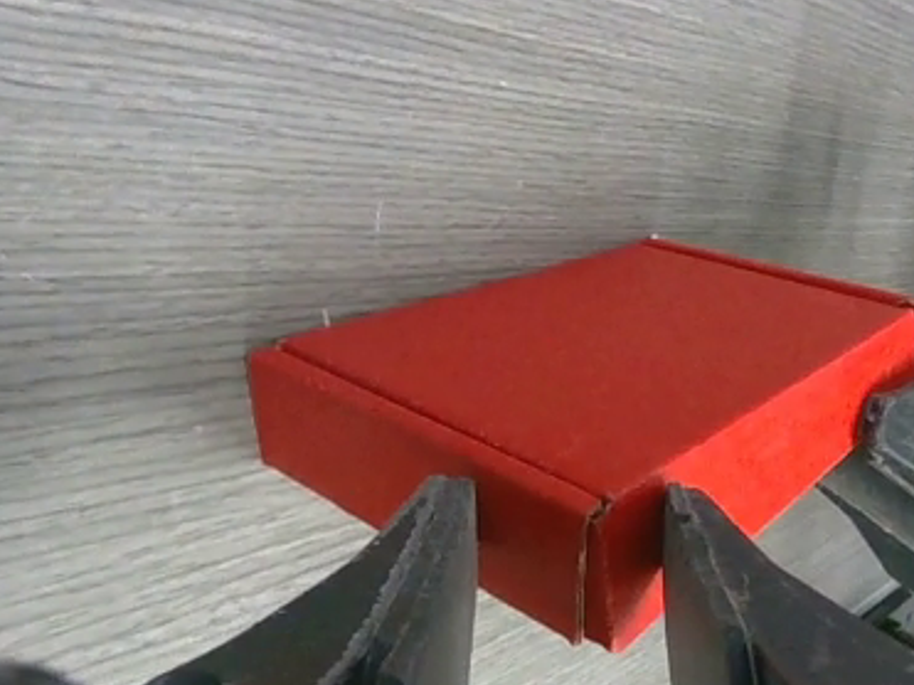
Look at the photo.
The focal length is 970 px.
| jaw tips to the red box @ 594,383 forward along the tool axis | 0.028 metres |
